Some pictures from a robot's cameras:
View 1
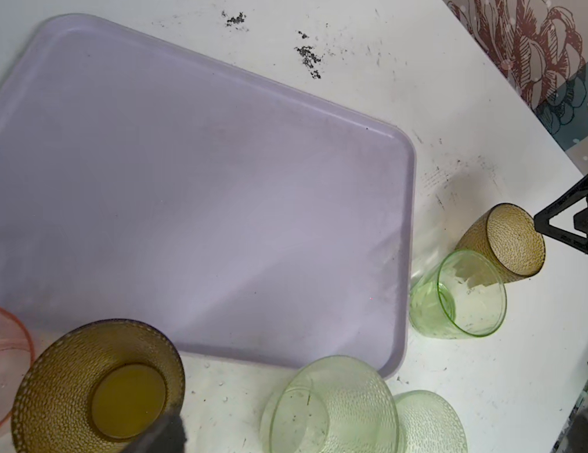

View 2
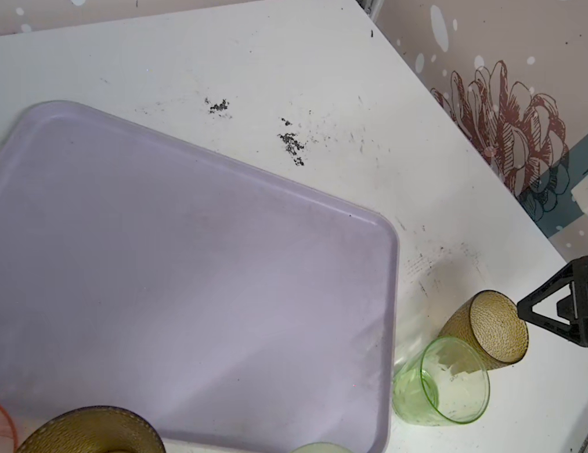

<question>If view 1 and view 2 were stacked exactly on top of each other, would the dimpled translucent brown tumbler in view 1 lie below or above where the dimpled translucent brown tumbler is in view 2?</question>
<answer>above</answer>
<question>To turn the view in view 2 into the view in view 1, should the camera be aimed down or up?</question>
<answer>down</answer>
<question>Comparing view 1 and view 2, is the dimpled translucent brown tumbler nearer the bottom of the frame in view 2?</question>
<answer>yes</answer>
